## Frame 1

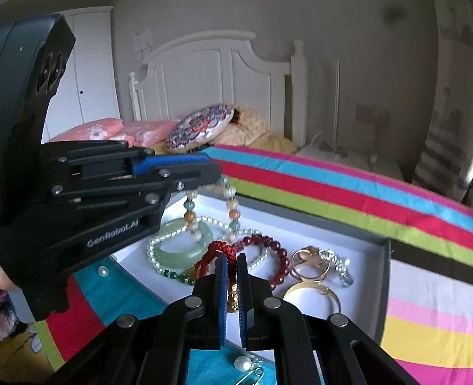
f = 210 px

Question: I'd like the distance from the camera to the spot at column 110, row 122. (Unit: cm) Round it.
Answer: 114cm.

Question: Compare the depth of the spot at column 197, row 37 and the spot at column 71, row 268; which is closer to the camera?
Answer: The spot at column 71, row 268.

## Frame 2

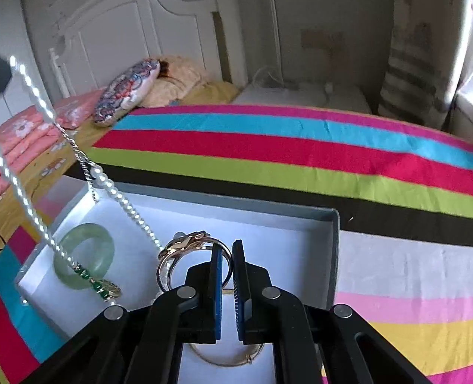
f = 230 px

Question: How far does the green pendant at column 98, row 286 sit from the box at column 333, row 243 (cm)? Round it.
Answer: 20cm.

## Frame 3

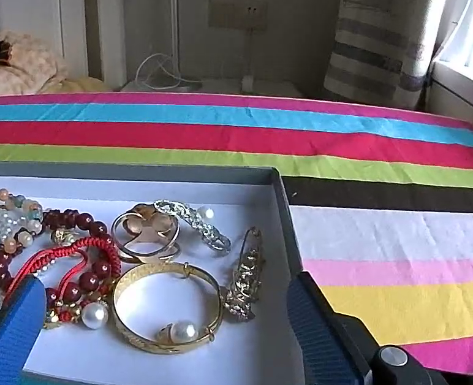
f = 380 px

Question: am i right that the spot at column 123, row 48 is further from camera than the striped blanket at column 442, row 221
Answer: Yes.

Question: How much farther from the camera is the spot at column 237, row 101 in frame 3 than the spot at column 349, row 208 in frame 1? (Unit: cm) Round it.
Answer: 19cm.

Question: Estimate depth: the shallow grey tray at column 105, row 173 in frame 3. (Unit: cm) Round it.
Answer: 26cm.

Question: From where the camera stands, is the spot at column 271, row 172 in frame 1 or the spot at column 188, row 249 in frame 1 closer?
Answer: The spot at column 188, row 249 in frame 1.

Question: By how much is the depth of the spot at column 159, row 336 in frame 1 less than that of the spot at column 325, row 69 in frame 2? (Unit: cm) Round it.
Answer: 79cm.

